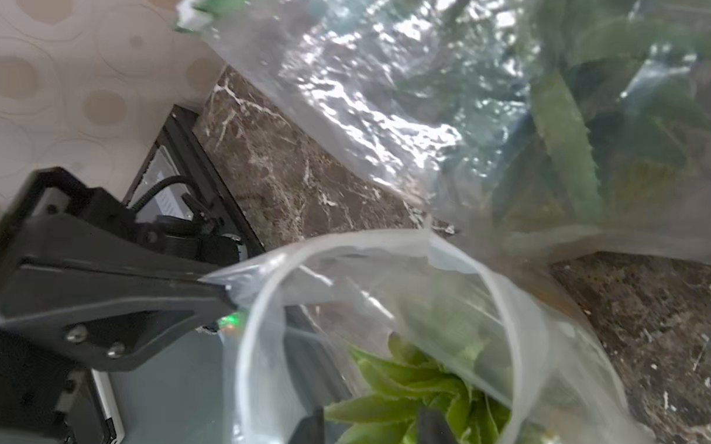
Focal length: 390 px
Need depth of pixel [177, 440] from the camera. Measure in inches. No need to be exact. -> 22 inches
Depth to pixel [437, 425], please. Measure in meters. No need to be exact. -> 0.09 meters
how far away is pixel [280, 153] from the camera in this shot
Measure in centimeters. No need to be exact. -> 52 centimeters
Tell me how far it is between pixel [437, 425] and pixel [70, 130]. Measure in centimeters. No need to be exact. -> 73 centimeters
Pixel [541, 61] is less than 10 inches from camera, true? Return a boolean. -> true
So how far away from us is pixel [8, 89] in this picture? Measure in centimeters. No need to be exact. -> 54 centimeters
